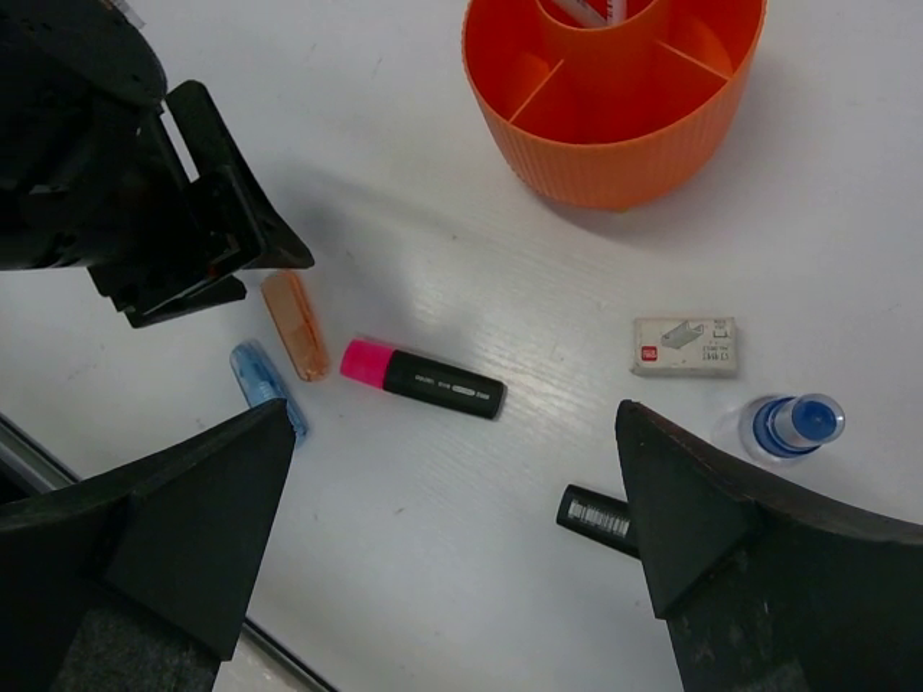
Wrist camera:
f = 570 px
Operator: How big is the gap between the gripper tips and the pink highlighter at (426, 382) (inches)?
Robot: My estimate: 7.8 in.
